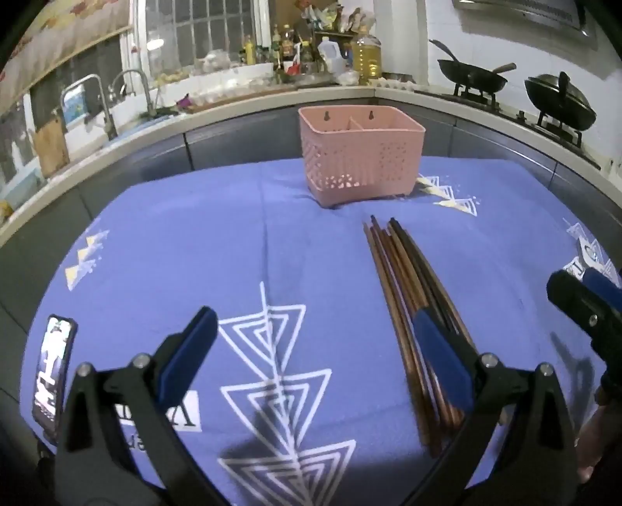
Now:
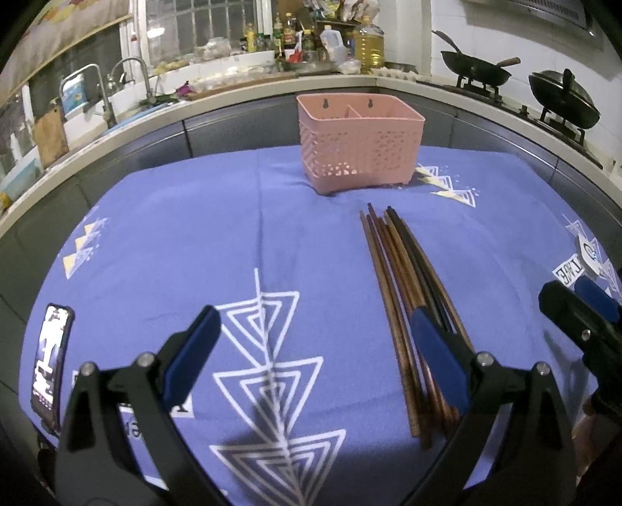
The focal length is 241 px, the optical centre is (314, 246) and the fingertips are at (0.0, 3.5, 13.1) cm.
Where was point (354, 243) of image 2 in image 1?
[359, 255]
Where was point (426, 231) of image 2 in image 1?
[430, 241]
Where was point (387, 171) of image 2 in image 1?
[389, 183]
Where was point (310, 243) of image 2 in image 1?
[315, 256]
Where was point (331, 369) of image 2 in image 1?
[339, 381]
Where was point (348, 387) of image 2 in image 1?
[357, 398]
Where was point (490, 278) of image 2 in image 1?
[494, 286]
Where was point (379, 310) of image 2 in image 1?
[386, 321]
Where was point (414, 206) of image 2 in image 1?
[417, 217]
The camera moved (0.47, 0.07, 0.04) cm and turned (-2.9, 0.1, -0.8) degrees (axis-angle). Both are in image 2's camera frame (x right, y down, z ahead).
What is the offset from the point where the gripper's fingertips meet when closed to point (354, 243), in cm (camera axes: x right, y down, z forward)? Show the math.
Same point in image 1: (359, 255)
Lens distortion: small
Corrected for the turn = (359, 255) rotated by (2.9, -0.1, 0.8) degrees = (358, 243)
Shift in x = 358 - 354 = 4 px, too small to triangulate
Depth ≈ 24.9 cm
Right of the camera = (x - centre x) · depth / focal length = (354 - 314) · 24.9 / 241 = 4.1 cm
Down from the camera = (y - centre y) · depth / focal length = (243 - 246) · 24.9 / 241 = -0.3 cm
Offset = (right, down, depth) - fingertips = (4.1, -0.3, 24.9) - (0.0, 3.5, 13.1) = (4.1, -3.8, 11.8) cm
Between the fingers? no
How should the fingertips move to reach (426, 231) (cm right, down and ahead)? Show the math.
Same point in image 1: (430, 241)
Lens distortion: small
Corrected for the turn = (430, 241) rotated by (2.9, -0.1, 0.8) degrees = (430, 230)
Shift in x = 430 - 426 = 4 px, too small to triangulate
Depth ≈ 26.2 cm
Right of the camera ≈ 13.1 cm
Down from the camera ≈ -1.8 cm
Offset = (right, down, depth) - fingertips = (13.1, -1.8, 26.2) - (0.0, 3.5, 13.1) = (13.1, -5.3, 13.1) cm
Between the fingers? no
